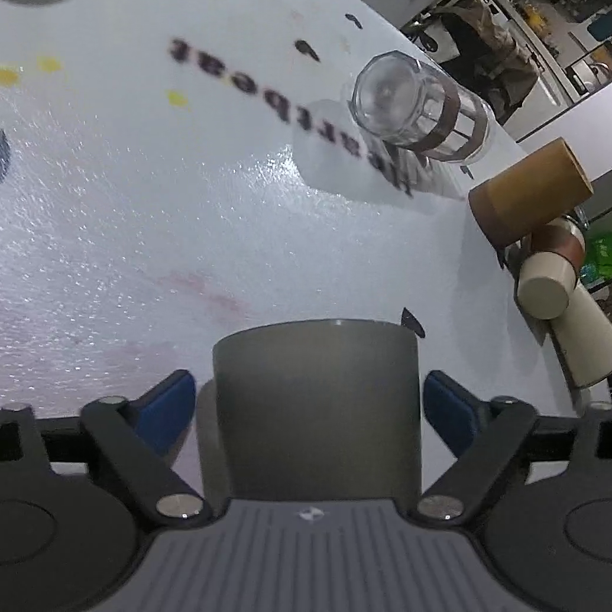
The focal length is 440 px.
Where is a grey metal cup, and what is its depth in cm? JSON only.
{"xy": [316, 402], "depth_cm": 10.8}
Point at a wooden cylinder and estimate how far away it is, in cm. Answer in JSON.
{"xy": [546, 183], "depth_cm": 36.6}
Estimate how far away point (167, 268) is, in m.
0.176
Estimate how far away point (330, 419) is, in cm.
10.7
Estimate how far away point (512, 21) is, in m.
2.149
